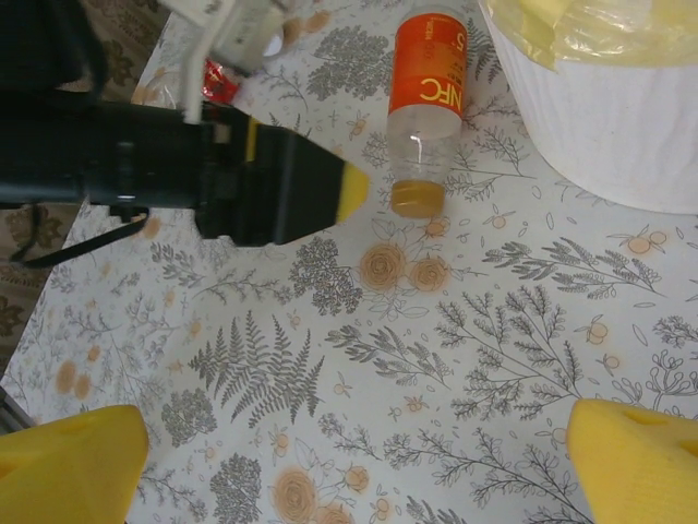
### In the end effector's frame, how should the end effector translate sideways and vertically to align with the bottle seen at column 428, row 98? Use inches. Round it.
Right by 2 inches and up by 2 inches.

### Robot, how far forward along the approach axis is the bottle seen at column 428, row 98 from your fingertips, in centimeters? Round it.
~26 centimeters.

